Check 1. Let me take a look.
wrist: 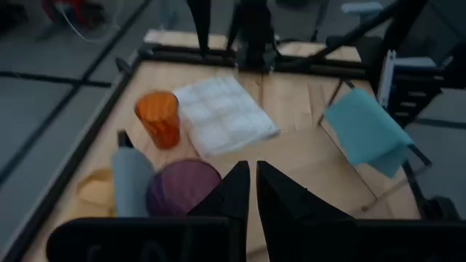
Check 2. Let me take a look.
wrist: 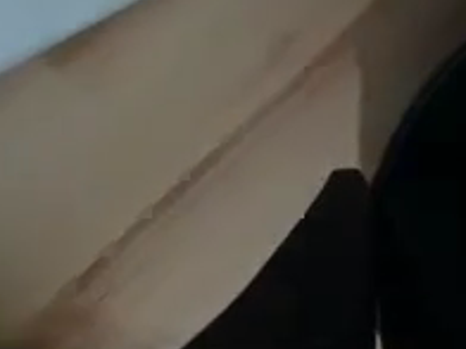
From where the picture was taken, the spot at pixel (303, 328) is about 6.5 cm away.
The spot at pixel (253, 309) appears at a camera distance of 6.9 cm.
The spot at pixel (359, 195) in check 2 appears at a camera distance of 9.5 cm.
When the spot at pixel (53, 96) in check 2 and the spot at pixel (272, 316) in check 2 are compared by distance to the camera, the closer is the spot at pixel (272, 316) in check 2.
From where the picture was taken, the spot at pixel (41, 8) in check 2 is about 30.1 cm away.
